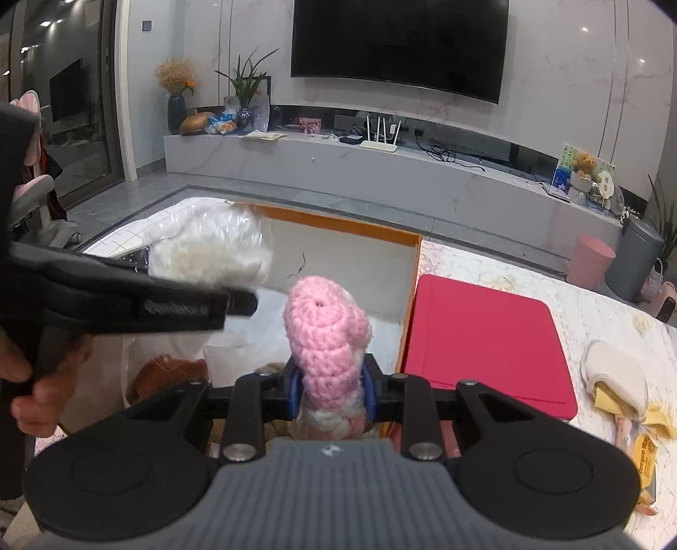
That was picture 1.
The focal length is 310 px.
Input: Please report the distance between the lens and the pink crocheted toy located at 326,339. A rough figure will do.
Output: As far as I can tell, the pink crocheted toy located at 326,339 is 0.1 meters from the camera.
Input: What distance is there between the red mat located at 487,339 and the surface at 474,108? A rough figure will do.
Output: From the red mat located at 487,339 to the surface at 474,108 it is 1.7 meters.
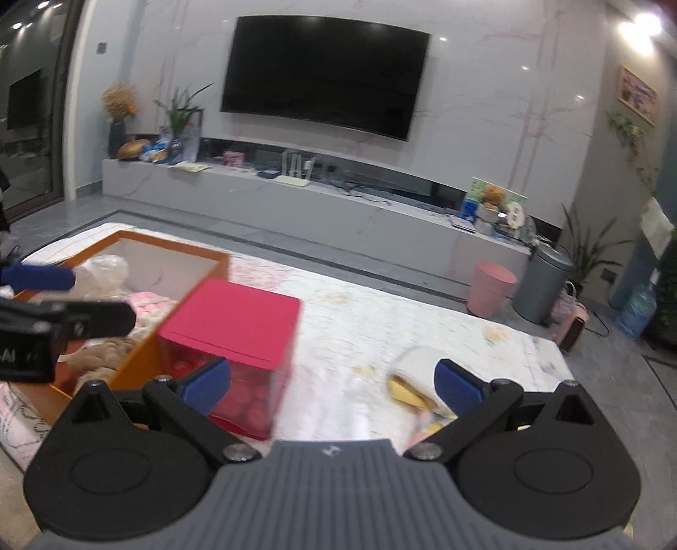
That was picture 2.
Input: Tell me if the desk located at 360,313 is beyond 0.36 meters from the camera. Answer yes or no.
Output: yes
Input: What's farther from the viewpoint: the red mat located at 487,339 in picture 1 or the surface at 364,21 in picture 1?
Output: Between the red mat located at 487,339 in picture 1 and the surface at 364,21 in picture 1, the more distant from the lens is the surface at 364,21 in picture 1.
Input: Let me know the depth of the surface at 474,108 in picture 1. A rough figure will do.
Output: As far as I can tell, the surface at 474,108 in picture 1 is 1.4 meters from the camera.
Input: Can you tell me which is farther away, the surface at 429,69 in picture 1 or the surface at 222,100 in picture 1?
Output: Between the surface at 222,100 in picture 1 and the surface at 429,69 in picture 1, the one that lies farther from the camera is the surface at 222,100 in picture 1.
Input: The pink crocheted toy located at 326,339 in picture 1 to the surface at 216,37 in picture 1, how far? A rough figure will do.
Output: The real-world distance between the pink crocheted toy located at 326,339 in picture 1 and the surface at 216,37 in picture 1 is approximately 2.5 meters.
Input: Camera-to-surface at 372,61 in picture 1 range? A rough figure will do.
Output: Seen from the camera, the surface at 372,61 in picture 1 lies at a depth of 1.4 meters.
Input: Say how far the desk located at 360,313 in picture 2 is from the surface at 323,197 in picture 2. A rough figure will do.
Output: Measured point to point, the desk located at 360,313 in picture 2 and the surface at 323,197 in picture 2 are 1.3 meters apart.
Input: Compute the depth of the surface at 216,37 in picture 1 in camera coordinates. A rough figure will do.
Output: The surface at 216,37 in picture 1 has a depth from the camera of 1.6 meters.
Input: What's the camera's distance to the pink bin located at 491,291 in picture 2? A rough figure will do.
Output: The z-distance from the camera to the pink bin located at 491,291 in picture 2 is 1.4 meters.
